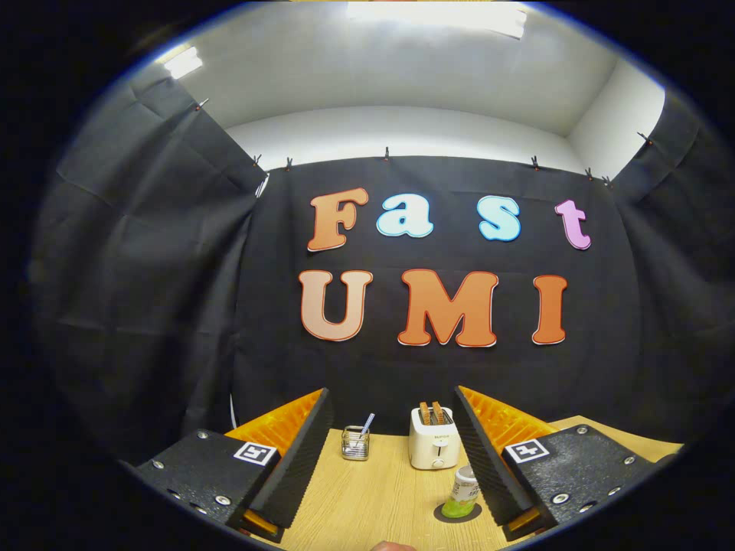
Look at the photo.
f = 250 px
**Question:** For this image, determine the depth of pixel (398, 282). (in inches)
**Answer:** 34.7

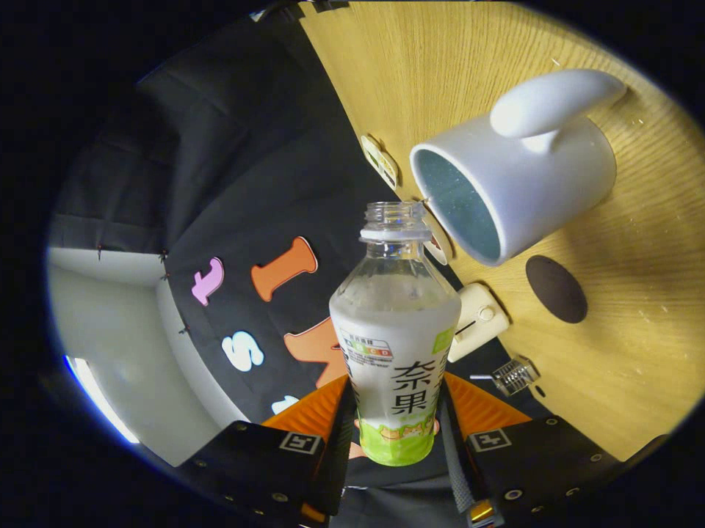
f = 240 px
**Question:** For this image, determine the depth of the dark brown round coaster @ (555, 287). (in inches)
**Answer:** 7.2

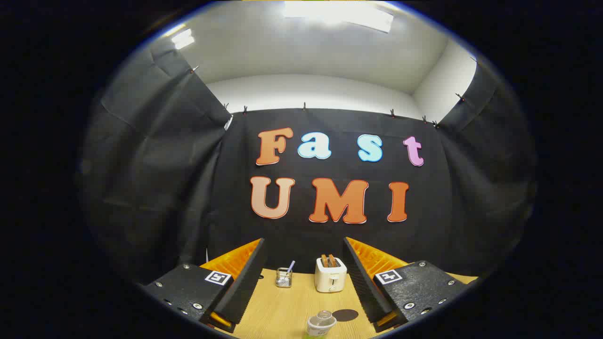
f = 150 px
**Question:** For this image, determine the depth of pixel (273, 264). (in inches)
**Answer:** 31.0

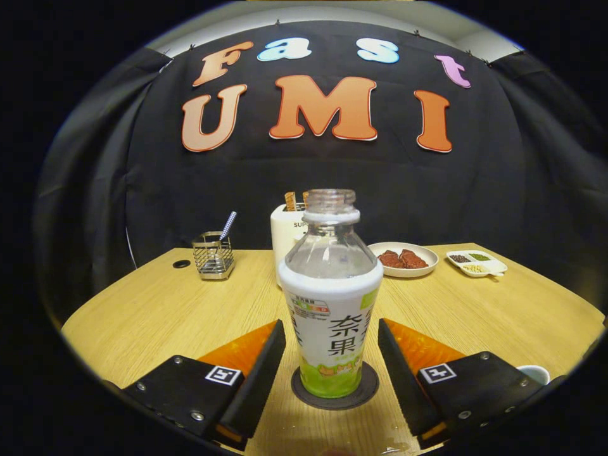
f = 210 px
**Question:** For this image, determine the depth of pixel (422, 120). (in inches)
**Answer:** 21.7

